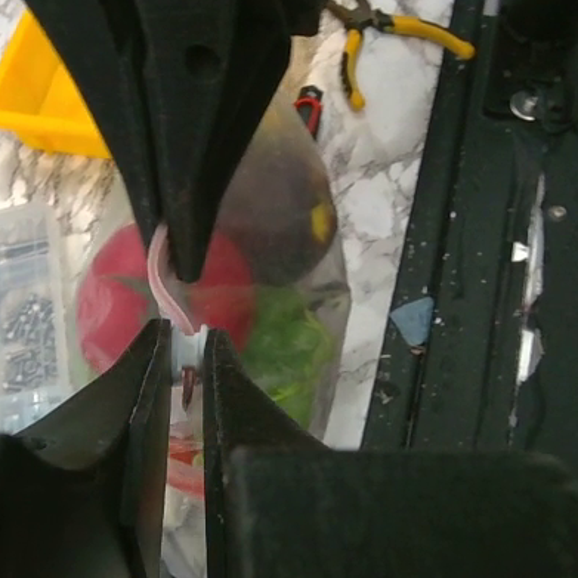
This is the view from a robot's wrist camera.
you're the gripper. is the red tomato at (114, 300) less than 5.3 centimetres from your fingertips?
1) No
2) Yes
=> 1) No
